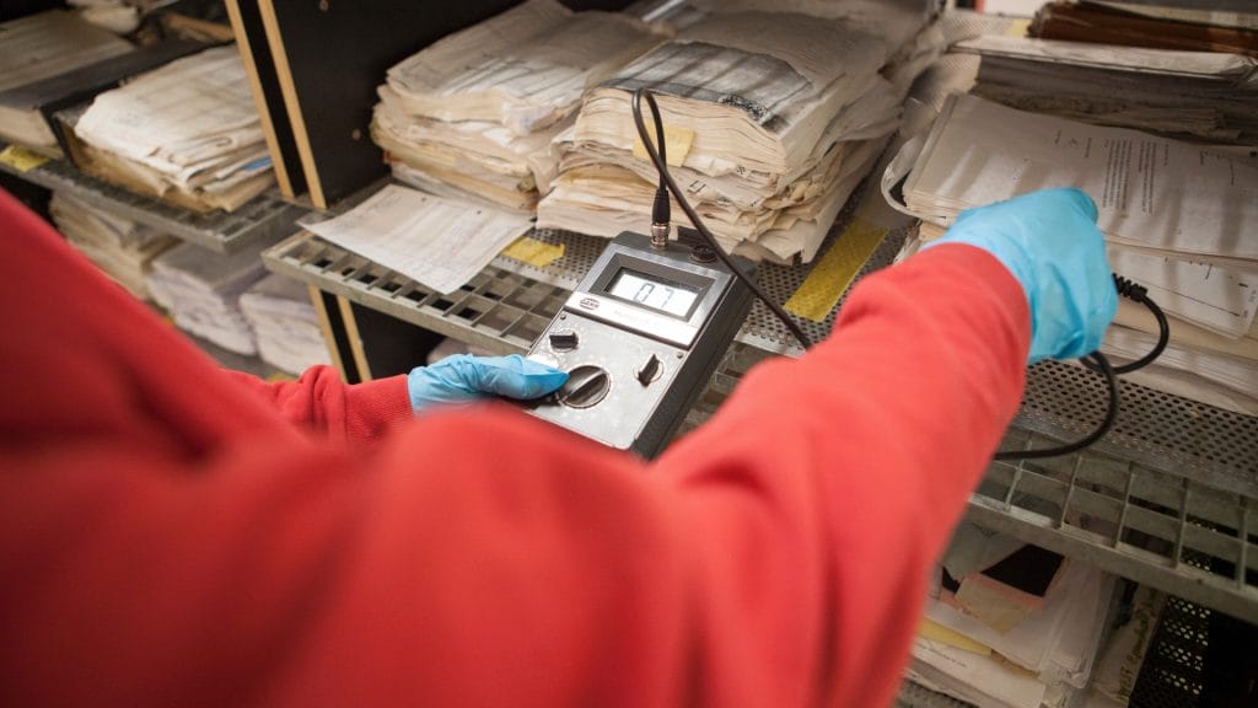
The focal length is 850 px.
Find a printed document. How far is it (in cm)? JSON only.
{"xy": [424, 235], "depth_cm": 85.2}
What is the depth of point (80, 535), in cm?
27.9
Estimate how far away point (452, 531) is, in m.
0.302
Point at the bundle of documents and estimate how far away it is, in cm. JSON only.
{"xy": [1011, 627], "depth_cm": 76.1}
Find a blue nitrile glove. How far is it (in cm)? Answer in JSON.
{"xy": [1049, 264], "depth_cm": 51.6}
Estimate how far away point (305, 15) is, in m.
0.786
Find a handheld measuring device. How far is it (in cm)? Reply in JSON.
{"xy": [640, 341], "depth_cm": 61.6}
